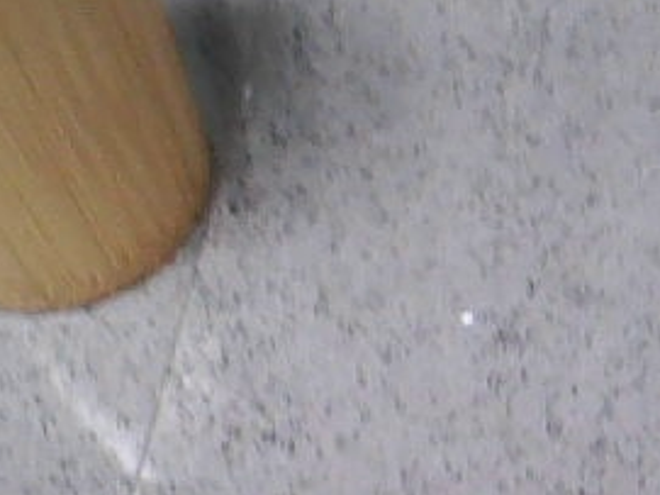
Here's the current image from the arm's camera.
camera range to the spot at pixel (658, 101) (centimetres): 33.4
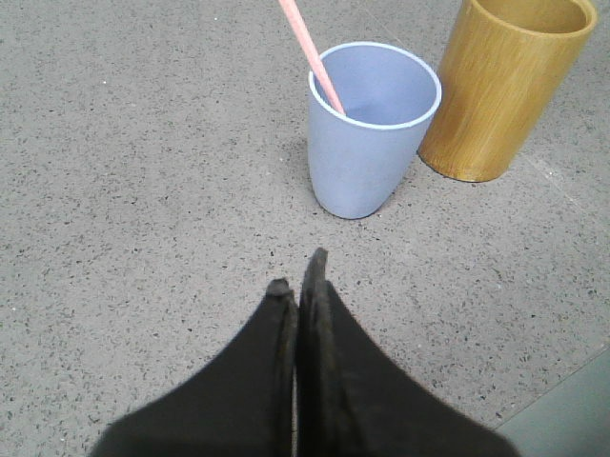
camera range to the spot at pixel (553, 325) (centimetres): 30.6
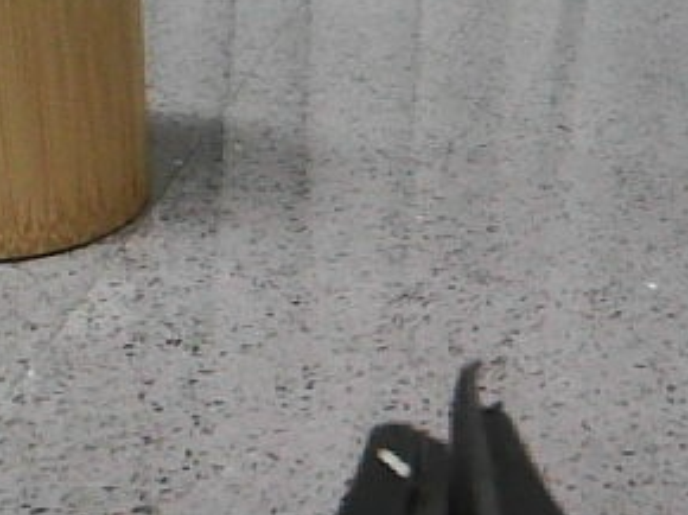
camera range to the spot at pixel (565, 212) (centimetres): 35.9
